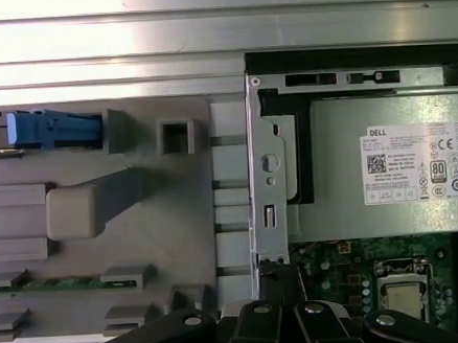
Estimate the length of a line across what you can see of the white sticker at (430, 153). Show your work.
Actual span ≈ 4.1 cm
Edges: (428, 123), (433, 198)
Apparent span = √((433 − 428)² + (198 − 123)²) = 75 px
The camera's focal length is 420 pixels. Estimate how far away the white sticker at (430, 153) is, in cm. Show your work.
Depth = focal length × actual span ÷ apparent span = 420 × 4.1 ÷ 75 = 23.0 cm
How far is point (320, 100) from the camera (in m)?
0.223
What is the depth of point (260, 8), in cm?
38.6
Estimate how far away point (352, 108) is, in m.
0.224
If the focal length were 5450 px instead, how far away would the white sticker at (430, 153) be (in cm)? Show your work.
Depth = focal length × actual span ÷ apparent span = 5450 × 4.1 ÷ 75 = 297.9 cm
